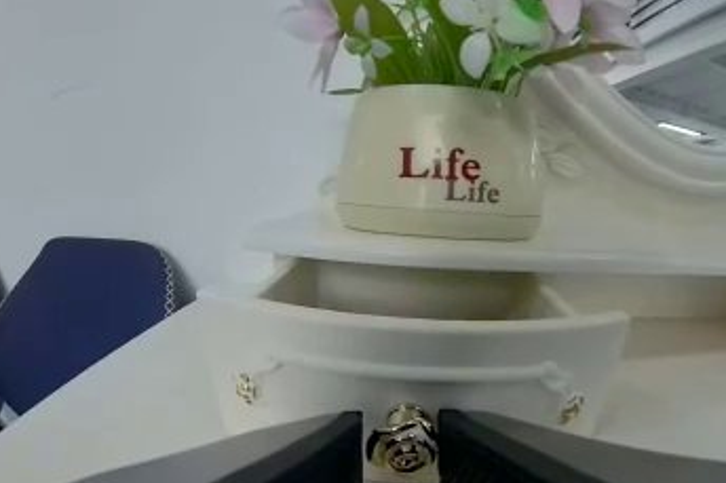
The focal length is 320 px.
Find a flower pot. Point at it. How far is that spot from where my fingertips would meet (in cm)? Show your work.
Where the fingertips would meet: at (422, 408), depth ≈ 11.0 cm
Flower pot: at (444, 163), depth ≈ 14.6 cm
Forward = object depth - fingertip depth = 14.6 - 11.0 = 3.6 cm
Right of the fingertips ≈ 1.3 cm
Down from the fingertips ≈ -10.0 cm
Straight-line distance = sqrt(forward^2 + right^2 + down^2) = sqrt(3.6^2 + 1.3^2 + (-10.0)^2) = 10.7 cm
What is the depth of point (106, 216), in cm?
32.4
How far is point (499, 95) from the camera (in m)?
0.146
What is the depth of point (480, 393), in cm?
10.7
